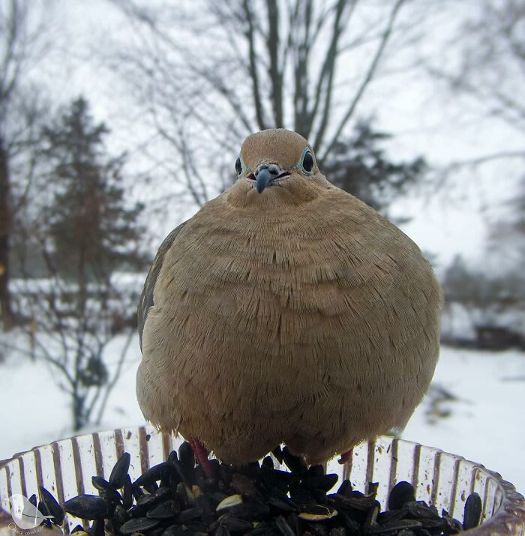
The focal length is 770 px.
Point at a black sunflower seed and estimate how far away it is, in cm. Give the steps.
Pixel: (87, 507)
Edge pixels: (64, 505), (108, 510)
Apparent span = √((108 - 64)² + (510 - 505)²) = 44 px
Actual span ≈ 1.1 cm
Depth = focal length · actual span / apparent span = 770 · 1.1 / 44 = 19.3 cm
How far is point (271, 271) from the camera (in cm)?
18.1
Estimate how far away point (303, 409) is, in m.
0.18
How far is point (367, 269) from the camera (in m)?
0.18
